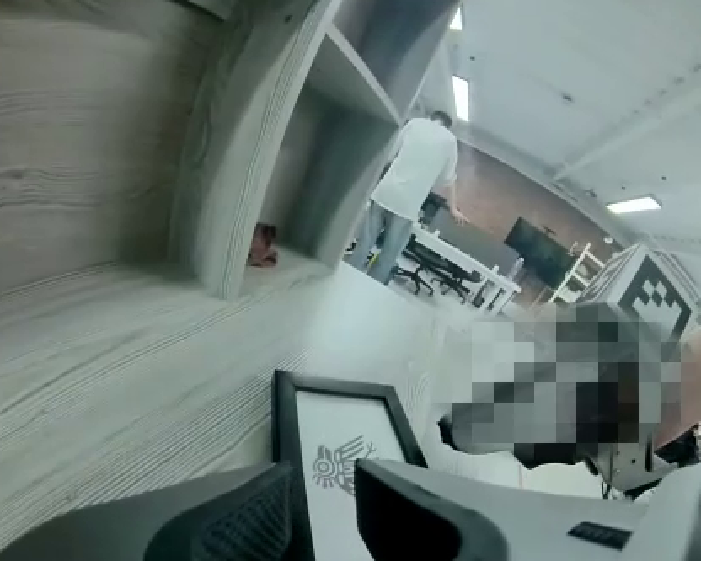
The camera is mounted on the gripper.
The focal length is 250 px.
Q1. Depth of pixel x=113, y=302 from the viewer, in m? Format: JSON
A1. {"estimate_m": 0.177}

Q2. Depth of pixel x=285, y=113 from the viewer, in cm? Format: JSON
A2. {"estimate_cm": 19.9}

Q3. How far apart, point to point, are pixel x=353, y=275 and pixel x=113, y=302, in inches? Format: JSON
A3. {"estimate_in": 15.8}

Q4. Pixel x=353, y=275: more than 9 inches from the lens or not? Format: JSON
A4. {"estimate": true}

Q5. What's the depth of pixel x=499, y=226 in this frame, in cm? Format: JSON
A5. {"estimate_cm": 466.7}

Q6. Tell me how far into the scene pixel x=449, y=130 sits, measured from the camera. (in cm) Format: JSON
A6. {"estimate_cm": 201.5}

